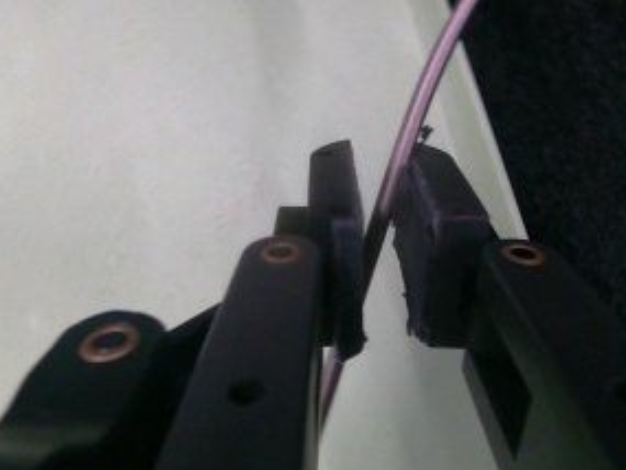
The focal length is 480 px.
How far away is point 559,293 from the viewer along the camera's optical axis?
68mm

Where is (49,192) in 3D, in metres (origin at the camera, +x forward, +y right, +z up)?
(0.173, -0.092, 0.015)

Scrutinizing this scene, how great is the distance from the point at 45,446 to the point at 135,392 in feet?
0.038

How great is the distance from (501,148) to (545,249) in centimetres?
12.2

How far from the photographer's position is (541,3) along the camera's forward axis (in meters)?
0.166

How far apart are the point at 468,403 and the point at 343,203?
9.3 cm

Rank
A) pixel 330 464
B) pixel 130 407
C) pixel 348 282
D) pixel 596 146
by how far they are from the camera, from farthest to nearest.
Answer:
1. pixel 596 146
2. pixel 330 464
3. pixel 348 282
4. pixel 130 407

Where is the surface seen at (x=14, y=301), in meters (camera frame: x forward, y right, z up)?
(0.167, -0.101, -0.023)

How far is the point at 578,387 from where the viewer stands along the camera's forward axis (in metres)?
0.052

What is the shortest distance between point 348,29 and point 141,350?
0.146m

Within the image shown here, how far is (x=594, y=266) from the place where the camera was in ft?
0.599

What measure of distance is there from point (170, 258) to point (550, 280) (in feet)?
0.414

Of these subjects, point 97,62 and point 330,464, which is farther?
point 97,62

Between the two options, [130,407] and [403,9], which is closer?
[130,407]

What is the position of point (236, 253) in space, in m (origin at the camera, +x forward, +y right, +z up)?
(0.163, -0.026, -0.006)

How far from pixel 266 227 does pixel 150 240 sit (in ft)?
0.132

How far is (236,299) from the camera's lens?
69 mm

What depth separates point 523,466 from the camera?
0.212 ft

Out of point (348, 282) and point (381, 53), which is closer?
point (348, 282)

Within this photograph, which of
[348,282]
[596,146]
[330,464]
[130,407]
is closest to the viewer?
[130,407]

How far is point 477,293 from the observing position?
0.280ft

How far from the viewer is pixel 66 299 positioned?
0.544 ft

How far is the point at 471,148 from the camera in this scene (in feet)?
0.514
